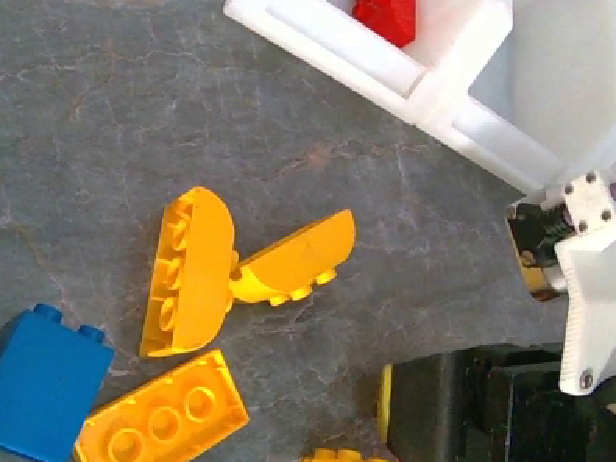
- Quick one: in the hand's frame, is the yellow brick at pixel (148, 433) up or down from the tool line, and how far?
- Down by 3.8 inches
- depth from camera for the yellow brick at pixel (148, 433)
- 8.7 inches
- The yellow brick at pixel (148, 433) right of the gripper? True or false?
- False
